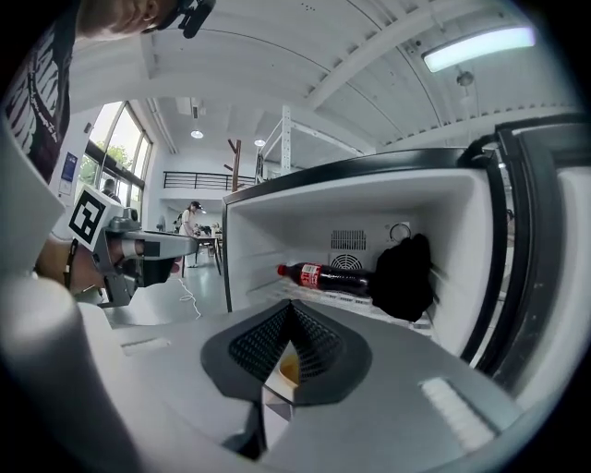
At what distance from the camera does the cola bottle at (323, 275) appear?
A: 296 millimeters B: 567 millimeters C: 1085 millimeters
A: 296 millimeters
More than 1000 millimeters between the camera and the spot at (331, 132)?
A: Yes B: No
A: Yes
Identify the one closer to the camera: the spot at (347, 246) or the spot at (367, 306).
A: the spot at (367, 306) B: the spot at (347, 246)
A: the spot at (367, 306)
